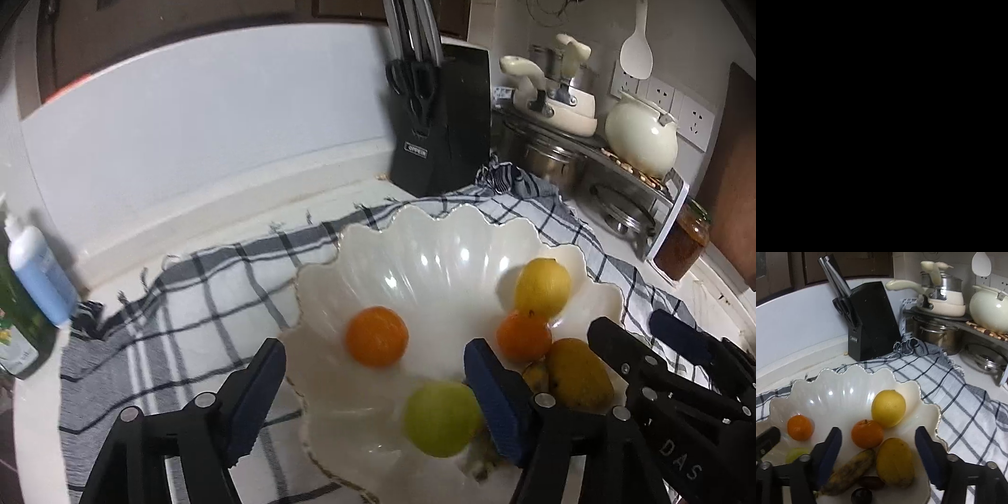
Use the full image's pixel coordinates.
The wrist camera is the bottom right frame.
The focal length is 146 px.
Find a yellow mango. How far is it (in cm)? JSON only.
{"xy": [895, 462], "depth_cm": 15.7}
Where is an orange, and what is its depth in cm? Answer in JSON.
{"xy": [867, 433], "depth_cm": 19.5}
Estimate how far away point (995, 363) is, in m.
0.329
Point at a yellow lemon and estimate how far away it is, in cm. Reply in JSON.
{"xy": [888, 408], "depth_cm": 21.0}
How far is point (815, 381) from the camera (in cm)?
27.2
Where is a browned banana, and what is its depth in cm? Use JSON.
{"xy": [850, 471], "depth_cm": 16.2}
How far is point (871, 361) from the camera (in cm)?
38.8
